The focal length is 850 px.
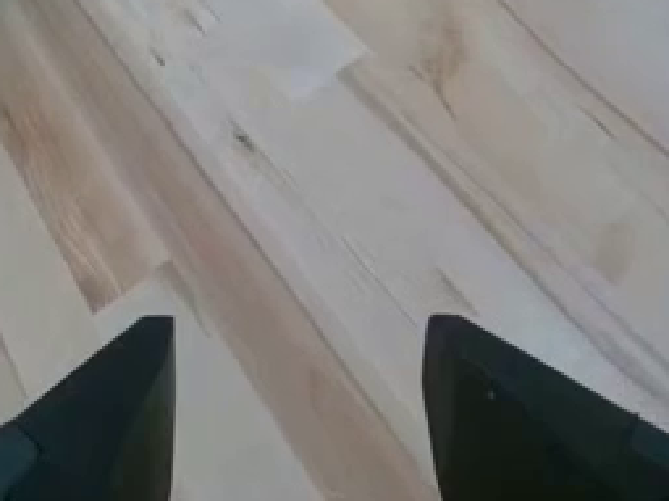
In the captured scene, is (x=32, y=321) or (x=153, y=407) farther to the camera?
(x=32, y=321)

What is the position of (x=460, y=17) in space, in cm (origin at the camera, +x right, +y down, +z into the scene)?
(5.7, -10.8, 40.2)

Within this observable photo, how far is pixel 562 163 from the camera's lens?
0.361 metres

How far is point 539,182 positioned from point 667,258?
5.6cm

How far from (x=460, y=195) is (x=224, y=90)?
0.131 meters

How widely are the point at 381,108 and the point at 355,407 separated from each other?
137 mm

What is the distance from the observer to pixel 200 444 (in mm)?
343

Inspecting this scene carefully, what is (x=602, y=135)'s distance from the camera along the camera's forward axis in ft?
1.185

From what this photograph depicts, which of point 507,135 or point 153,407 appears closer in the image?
point 153,407

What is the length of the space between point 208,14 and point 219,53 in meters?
0.028

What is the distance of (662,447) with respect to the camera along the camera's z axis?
75mm

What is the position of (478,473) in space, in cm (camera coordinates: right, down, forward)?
(1.4, 2.3, 9.2)

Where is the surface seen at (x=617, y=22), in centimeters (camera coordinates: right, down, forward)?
(12.0, -9.8, 38.2)

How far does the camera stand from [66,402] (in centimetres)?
7.8

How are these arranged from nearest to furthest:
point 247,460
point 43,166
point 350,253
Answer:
1. point 247,460
2. point 350,253
3. point 43,166

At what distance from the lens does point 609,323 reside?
329mm

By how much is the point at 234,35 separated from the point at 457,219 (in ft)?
0.515

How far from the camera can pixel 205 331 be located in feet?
1.194

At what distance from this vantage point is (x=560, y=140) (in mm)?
364

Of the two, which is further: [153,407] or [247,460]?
[247,460]

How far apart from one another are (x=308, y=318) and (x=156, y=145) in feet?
0.407

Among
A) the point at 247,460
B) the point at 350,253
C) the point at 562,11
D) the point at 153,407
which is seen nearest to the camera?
the point at 153,407

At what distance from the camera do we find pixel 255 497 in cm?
32.9
